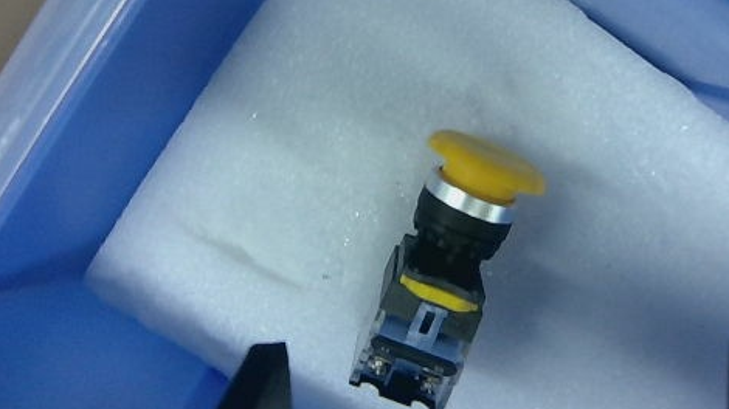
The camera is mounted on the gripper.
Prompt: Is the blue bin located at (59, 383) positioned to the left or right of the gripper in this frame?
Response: Left.

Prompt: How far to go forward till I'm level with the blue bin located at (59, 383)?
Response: 39 millimeters.

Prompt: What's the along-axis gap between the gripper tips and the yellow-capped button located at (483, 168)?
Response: 57 millimeters.

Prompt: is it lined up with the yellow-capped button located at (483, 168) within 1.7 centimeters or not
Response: No.

